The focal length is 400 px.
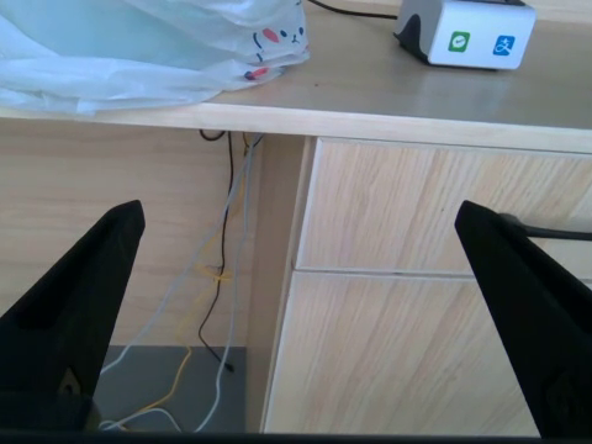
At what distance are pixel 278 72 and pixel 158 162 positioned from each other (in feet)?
1.800

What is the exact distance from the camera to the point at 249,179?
31.87 inches

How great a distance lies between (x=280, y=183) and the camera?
1.453ft

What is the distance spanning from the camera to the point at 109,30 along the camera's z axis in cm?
23.1

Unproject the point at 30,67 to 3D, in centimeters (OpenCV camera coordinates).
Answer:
(-14.6, -8.5, 21.1)

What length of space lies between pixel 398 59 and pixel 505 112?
0.435 ft

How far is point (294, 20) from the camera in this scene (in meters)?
0.296

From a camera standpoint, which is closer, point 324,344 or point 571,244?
point 571,244

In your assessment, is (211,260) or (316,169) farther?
(211,260)

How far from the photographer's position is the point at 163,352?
110.5 cm

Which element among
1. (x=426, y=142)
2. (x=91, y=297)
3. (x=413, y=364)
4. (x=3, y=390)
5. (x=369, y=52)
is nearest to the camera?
(x=3, y=390)

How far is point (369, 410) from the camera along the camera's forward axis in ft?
1.795

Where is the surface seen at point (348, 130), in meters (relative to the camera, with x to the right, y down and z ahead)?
(0.036, -0.063, 0.284)

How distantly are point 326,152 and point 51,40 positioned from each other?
0.190m

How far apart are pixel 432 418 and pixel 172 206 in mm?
628

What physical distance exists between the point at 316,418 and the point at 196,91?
469mm

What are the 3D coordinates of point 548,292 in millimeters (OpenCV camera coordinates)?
(57, 16, 93)

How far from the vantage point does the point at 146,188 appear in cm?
82.7

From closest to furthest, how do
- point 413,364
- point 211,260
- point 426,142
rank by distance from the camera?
point 426,142, point 413,364, point 211,260

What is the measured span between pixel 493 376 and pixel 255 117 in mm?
470

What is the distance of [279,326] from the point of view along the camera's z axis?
1.385ft

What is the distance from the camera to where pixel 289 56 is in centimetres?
30.8

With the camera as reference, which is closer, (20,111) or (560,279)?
(560,279)
